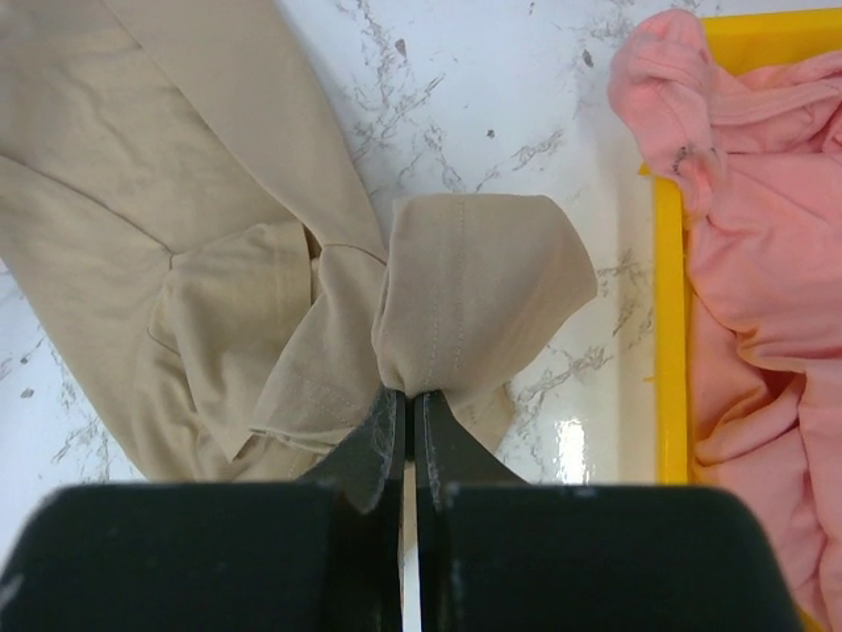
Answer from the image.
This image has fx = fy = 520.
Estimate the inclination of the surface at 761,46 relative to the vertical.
9°.
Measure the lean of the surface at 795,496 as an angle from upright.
74°.
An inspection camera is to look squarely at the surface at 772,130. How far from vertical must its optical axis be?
44°.
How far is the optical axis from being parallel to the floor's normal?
14°.
